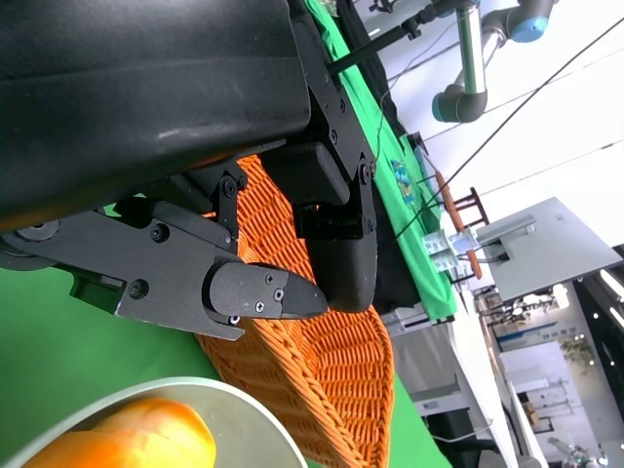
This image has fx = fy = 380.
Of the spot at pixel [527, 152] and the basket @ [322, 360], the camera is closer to the basket @ [322, 360].
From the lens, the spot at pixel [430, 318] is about 0.974 metres away.
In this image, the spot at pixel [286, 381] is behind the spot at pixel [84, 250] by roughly 0.187 metres.
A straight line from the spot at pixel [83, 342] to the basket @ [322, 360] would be 0.260 metres long.
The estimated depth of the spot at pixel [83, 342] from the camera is 0.225 metres.
